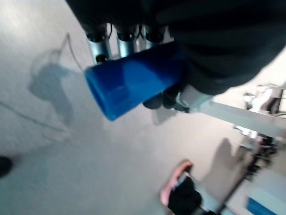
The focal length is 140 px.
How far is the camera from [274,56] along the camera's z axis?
63 millimetres

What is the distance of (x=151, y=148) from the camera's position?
625mm

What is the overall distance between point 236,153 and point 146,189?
2.768ft

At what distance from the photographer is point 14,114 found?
0.360 meters

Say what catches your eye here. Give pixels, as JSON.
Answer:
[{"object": "blue crank handle", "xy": [134, 80]}]

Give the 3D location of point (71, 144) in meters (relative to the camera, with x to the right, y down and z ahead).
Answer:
(-0.236, 0.092, 0.447)

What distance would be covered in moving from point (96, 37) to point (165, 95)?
0.234ft

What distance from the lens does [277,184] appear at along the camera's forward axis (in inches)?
9.27

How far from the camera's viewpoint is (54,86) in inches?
15.38

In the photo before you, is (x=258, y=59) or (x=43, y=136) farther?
(x=43, y=136)

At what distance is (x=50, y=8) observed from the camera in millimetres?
347

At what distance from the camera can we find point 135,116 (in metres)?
0.544

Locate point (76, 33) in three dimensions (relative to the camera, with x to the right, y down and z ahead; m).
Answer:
(-0.191, -0.224, 0.387)

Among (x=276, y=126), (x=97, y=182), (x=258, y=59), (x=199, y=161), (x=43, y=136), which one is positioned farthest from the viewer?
(x=199, y=161)

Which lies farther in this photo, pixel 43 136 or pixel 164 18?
pixel 43 136

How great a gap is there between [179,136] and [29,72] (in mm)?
622

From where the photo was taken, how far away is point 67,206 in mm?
483

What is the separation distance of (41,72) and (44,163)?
26.1 centimetres
